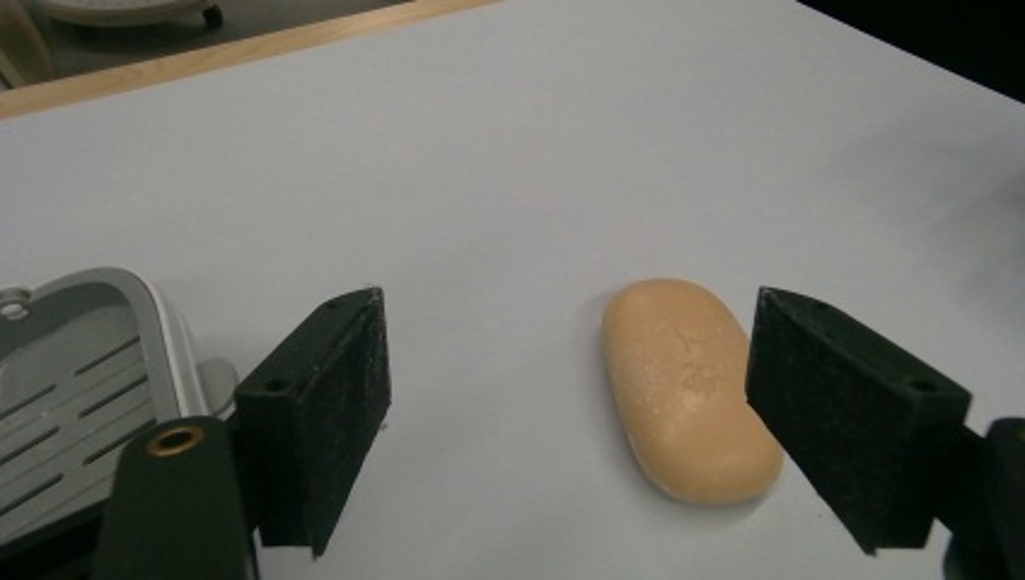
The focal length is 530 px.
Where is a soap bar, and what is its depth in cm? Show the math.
Location: (690, 387)
Endpoints: (652, 282), (723, 505)
Apparent size = √((723 - 652)² + (505 - 282)²) = 234 px
Real size ≈ 8.6 cm
Depth = focal length × real size / apparent size = 530 × 8.6 / 234 = 19.5 cm
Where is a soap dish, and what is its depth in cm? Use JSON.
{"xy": [73, 387], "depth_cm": 16.0}
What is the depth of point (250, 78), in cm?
33.5
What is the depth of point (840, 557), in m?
0.171
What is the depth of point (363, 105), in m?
0.321
